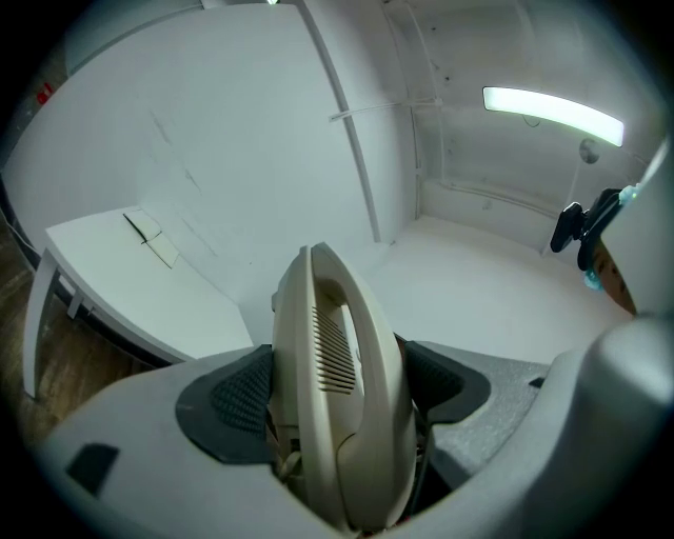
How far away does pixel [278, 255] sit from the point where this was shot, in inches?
Approximately 41.3 inches.

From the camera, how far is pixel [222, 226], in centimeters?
About 74.7 centimeters from the camera.

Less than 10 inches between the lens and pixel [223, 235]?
no

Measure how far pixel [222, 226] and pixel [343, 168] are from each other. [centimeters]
Around 96.7 centimeters.

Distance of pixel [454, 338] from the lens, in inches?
The depth is 41.4 inches.

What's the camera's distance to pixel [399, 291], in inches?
It's 58.2 inches away.

